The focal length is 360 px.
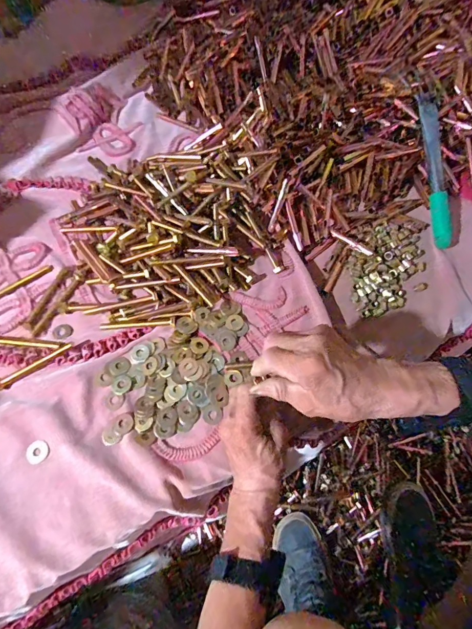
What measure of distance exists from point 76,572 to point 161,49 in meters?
0.906

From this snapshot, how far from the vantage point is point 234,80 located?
2.261ft

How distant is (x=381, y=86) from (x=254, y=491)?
2.189 feet

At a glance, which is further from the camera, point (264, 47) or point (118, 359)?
point (264, 47)

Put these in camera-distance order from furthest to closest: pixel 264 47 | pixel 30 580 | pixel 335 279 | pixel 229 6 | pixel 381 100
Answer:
pixel 229 6
pixel 264 47
pixel 381 100
pixel 335 279
pixel 30 580

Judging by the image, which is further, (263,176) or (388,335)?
(263,176)

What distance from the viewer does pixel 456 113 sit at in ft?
1.962

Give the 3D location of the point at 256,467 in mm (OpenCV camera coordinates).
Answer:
(25, 169, 400)

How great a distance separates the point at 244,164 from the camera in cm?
56.7

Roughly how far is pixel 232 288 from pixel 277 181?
7.65 inches

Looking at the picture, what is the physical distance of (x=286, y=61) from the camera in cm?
70.2

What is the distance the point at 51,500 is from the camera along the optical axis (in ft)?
1.459

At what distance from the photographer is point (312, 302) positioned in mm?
515

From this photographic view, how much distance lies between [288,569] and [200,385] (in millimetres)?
409

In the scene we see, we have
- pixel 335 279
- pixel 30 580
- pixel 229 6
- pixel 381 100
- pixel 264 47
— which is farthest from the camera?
pixel 229 6

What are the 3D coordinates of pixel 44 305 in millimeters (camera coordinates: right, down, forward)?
(-272, -12, 551)

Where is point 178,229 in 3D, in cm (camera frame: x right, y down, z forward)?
(-7.9, -12.2, 53.0)

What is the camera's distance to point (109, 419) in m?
0.475

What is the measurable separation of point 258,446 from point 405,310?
0.290 m

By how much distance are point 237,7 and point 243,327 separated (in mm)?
739

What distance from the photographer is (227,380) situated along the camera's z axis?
1.585 feet

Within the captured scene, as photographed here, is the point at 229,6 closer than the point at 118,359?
No

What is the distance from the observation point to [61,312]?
0.543 m
